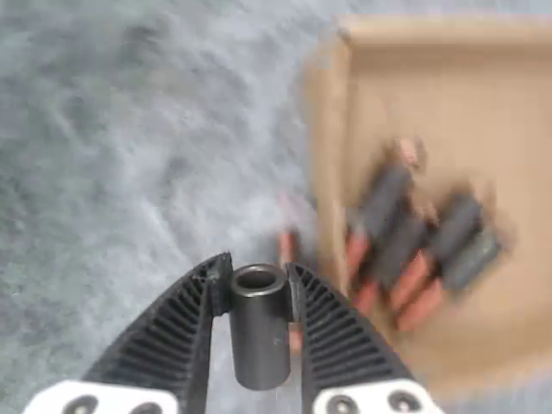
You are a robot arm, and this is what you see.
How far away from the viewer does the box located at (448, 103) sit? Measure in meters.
about 0.202 m
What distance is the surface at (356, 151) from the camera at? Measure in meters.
about 0.190 m
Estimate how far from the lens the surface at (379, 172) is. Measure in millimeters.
about 191 mm
